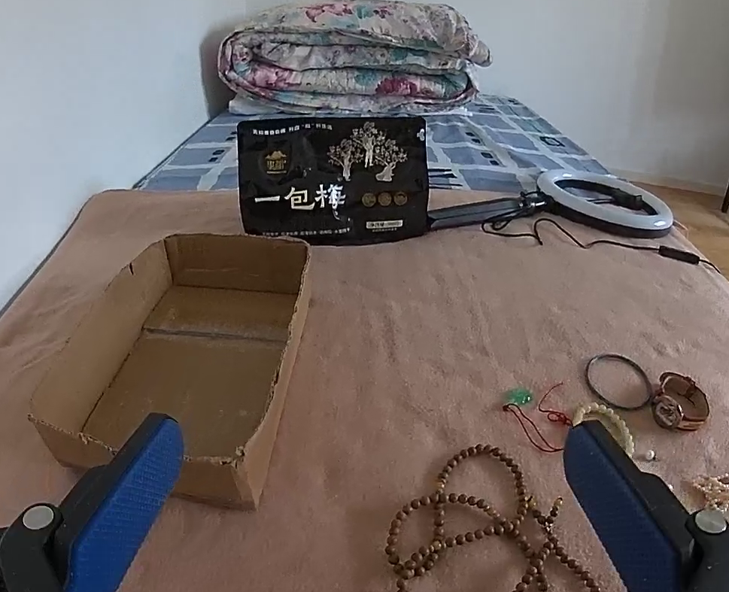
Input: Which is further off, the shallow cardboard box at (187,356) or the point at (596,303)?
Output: the point at (596,303)
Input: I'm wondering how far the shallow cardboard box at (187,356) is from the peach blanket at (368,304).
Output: 186mm
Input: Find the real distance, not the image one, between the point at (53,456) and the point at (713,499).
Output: 499mm
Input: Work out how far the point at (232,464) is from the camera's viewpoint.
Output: 238mm
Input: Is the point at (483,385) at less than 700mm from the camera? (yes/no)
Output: yes
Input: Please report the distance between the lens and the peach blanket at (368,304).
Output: 470mm
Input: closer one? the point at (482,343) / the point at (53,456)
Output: the point at (53,456)
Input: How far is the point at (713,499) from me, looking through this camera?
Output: 261mm
